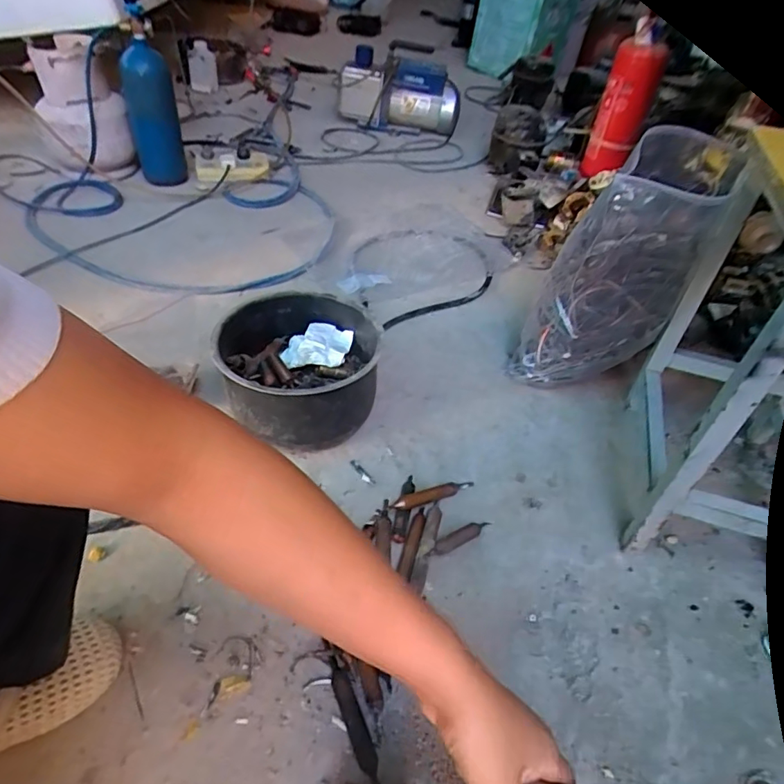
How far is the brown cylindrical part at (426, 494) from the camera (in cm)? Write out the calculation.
Edges: (390, 507), (473, 484)
Actual span ≈ 11.6 cm
Span in the image = √((473 − 390)² + (507 − 484)²) = 86 px
Focal length ≈ 530 px
Distance from the camera = focal length × actual span ÷ span in the image = 530 × 11.6 ÷ 86 = 71.5 cm
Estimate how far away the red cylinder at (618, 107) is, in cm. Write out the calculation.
Edges: (633, 36), (587, 177)
Actual span ≈ 39.8 cm
Span in the image = √((633 − 587)² + (177 − 36)²) = 148 px
Distance from the camera = focal length × actual span ÷ span in the image = 530 × 39.8 ÷ 148 = 142.5 cm
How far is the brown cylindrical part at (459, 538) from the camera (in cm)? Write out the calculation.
Edges: (429, 553), (487, 522)
Actual span ≈ 8.5 cm
Span in the image = √((487 − 429)² + (553 − 522)²) = 66 px
Distance from the camera = focal length × actual span ÷ span in the image = 530 × 8.5 ÷ 66 = 68.3 cm
